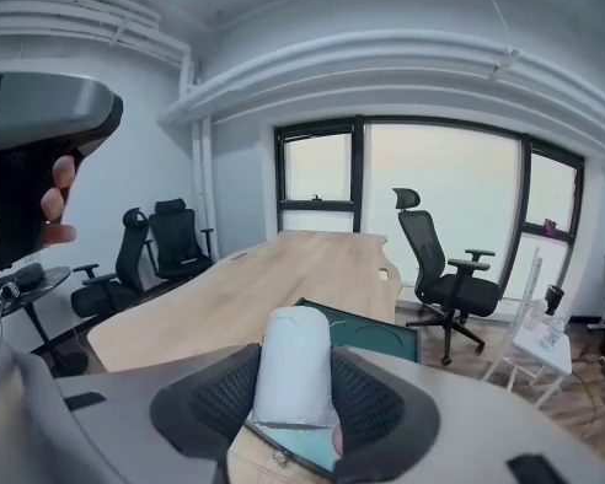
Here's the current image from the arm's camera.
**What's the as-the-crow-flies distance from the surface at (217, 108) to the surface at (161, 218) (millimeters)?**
1264 millimeters

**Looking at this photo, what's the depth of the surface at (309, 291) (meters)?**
0.564 meters

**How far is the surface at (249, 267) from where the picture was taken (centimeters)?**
75.8 centimeters

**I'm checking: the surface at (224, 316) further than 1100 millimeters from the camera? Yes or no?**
no

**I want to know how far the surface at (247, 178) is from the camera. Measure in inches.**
76.9 inches

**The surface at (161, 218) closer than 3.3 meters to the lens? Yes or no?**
yes

